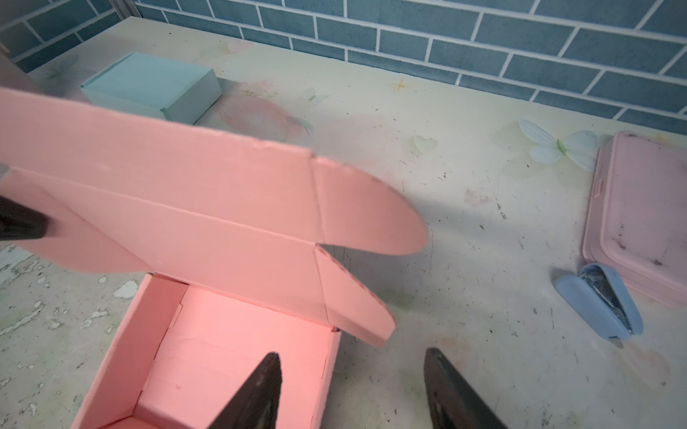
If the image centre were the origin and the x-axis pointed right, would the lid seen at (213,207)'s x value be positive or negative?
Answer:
Negative.
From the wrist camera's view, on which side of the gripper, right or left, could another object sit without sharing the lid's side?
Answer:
Right.
